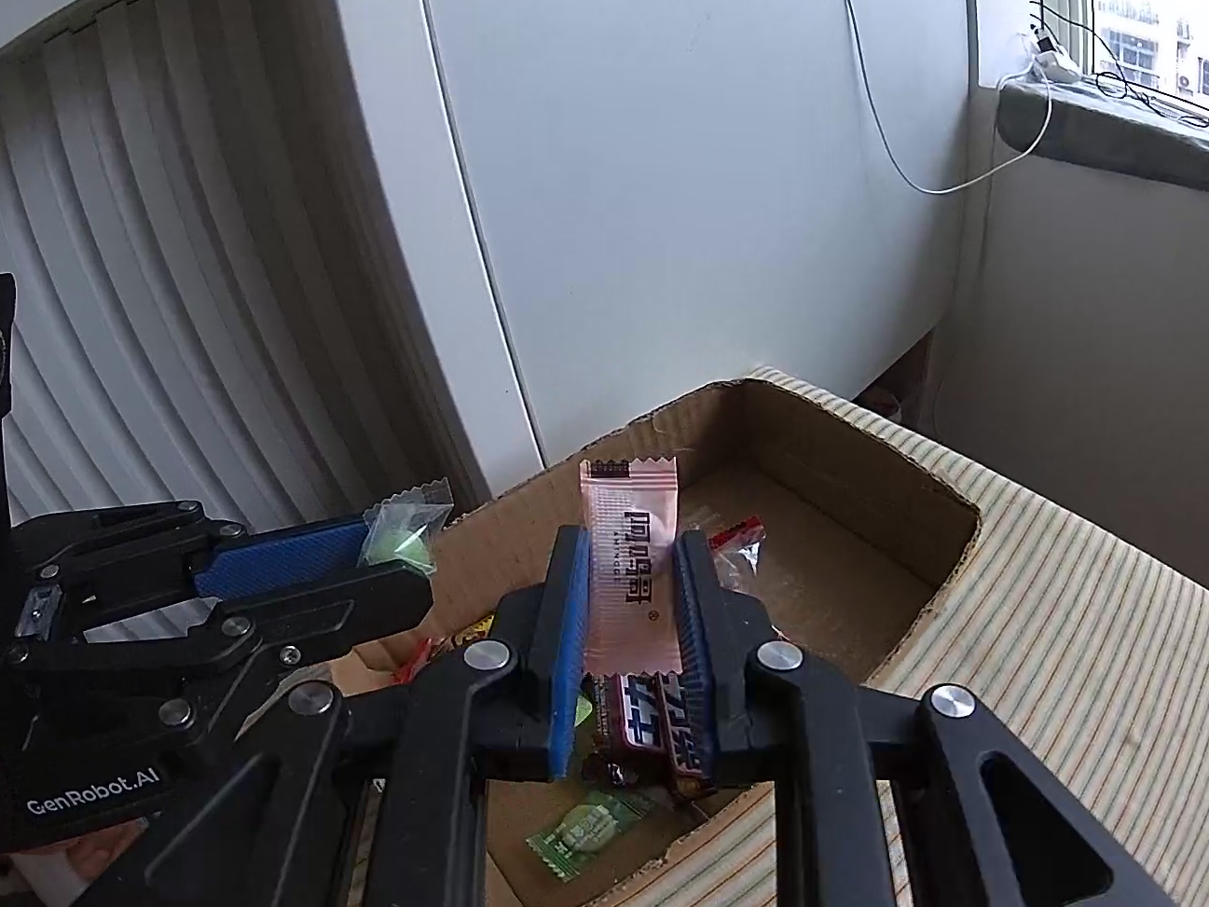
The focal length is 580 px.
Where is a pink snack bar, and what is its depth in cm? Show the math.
Location: (628, 499)
Edges: (628, 460), (632, 672)
Span in pixels = √((632 − 628)² + (672 − 460)²) = 212 px
Real span ≈ 4.5 cm
Depth = focal length × real span ÷ span in pixels = 580 × 4.5 ÷ 212 = 12.3 cm
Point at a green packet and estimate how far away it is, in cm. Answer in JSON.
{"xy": [602, 818], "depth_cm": 18.0}
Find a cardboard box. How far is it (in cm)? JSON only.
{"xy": [866, 536], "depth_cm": 27.8}
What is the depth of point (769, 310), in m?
0.430
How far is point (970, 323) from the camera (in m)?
0.675
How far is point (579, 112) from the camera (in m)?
0.262
